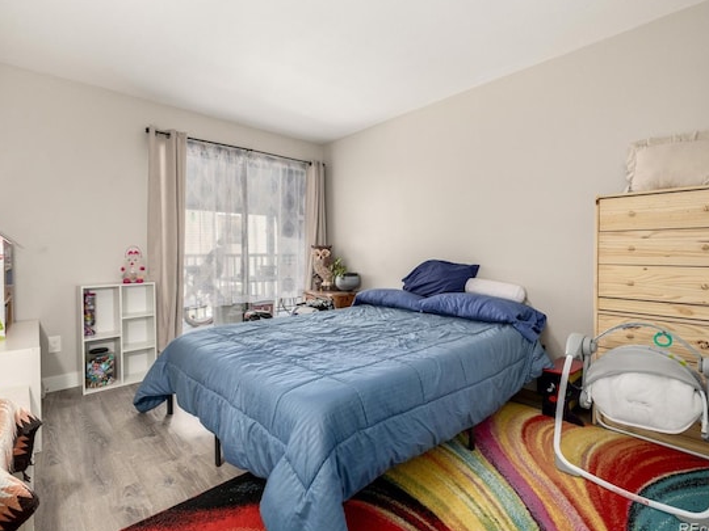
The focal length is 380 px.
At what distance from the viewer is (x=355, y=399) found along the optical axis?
1.49 m

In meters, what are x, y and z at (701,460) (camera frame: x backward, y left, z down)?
(-2.11, -1.88, 1.06)

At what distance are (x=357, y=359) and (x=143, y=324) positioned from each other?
267 centimetres

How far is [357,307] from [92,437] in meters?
2.19

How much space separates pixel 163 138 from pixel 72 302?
1.71 m

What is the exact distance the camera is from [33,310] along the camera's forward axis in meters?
3.02

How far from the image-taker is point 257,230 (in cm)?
432

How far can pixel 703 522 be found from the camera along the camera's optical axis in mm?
1574

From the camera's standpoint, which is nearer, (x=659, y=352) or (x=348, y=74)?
(x=659, y=352)

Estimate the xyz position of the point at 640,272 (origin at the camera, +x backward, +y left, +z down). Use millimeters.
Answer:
(-2298, -1705, 38)

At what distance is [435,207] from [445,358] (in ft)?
7.16

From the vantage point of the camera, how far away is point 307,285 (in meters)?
4.78

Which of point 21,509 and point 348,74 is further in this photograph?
point 348,74

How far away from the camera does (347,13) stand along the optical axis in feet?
7.57

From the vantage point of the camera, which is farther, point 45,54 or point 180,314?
point 180,314

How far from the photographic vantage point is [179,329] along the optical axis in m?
3.64

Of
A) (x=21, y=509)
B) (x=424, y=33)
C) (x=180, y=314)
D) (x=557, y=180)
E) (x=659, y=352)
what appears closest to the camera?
(x=21, y=509)

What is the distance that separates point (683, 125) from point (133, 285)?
4.34 meters

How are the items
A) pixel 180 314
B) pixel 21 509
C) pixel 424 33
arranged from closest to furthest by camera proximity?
pixel 21 509
pixel 424 33
pixel 180 314

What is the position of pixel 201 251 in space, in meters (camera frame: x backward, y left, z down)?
(-3.88, 1.61, -0.15)

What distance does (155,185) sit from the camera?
3549 millimetres

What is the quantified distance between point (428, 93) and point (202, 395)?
125 inches

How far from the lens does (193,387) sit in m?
2.06
